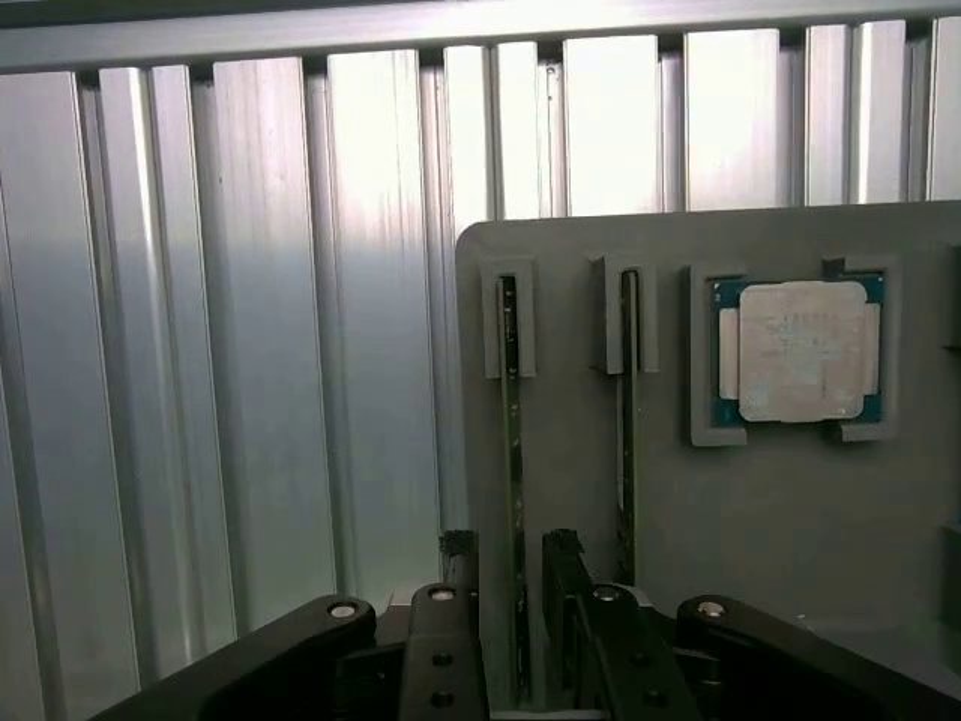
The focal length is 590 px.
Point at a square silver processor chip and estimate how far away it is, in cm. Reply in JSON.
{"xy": [802, 334], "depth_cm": 17.9}
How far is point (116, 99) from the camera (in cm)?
20.2
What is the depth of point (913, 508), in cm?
19.6
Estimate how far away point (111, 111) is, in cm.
20.3
